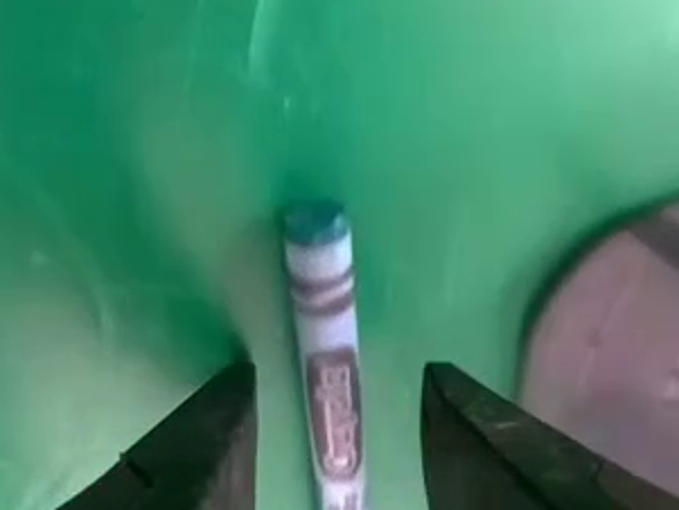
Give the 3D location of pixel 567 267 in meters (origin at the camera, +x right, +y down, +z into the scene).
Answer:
(0.036, 0.002, 0.121)

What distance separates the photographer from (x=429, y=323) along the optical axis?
0.12 meters

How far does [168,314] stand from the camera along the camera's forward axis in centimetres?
9.7

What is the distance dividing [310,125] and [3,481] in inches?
2.61

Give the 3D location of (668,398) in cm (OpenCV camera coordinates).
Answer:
(6.3, 2.8, 14.5)

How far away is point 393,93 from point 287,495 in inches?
2.81

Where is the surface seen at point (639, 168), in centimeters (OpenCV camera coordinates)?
(4.5, -1.3, 11.6)

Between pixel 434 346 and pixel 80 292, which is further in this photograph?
pixel 434 346

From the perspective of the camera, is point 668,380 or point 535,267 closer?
point 535,267

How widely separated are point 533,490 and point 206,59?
5.7 centimetres

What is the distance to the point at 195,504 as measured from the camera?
6.4 centimetres

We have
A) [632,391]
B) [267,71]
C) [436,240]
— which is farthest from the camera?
[632,391]

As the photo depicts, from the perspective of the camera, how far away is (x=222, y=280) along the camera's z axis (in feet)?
0.32

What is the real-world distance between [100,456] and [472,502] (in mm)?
54

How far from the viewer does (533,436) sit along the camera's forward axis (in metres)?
0.08

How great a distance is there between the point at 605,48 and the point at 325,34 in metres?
0.04

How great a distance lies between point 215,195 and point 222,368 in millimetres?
28

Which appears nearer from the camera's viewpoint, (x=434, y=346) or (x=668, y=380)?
(x=434, y=346)

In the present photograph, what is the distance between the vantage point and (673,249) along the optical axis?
0.12m

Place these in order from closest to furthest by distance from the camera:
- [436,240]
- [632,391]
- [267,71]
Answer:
[267,71] < [436,240] < [632,391]

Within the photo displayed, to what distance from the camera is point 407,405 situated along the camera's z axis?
124mm

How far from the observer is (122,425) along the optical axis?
0.338 ft

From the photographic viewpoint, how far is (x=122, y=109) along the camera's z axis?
0.08 m
